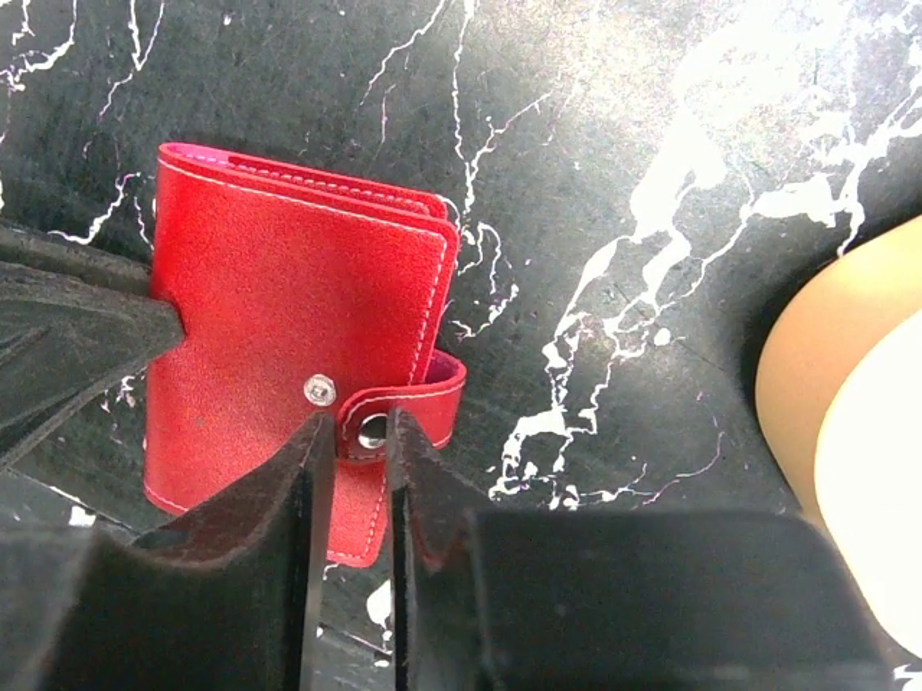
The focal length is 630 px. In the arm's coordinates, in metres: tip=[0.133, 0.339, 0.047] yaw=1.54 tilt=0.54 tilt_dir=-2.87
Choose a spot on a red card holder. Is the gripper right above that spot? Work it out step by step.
Red card holder: pixel (306, 255)
Where the gripper would land: (365, 407)
Offset right in the image ≈ -0.015 m
Offset up in the image ≈ 0.038 m
Image right, in the arm's axes = (cos(yaw), sin(yaw)) = (cos(1.54), sin(1.54)) = (0.031, 1.000)
Image up, in the arm's axes = (-sin(yaw), cos(yaw)) = (-1.000, 0.031)
Move = offset right × image right + offset up × image up = -0.015 × (0.031, 1.000) + 0.038 × (-1.000, 0.031) = (-0.038, -0.014) m
Target = tip + move = (0.133, 0.339) + (-0.038, -0.014) = (0.095, 0.325) m
Length of the move = √((-0.038)² + (-0.014)²) = 0.040 m
Lined up (within 0.02 m)? 0.040 ≥ 0.02, so no
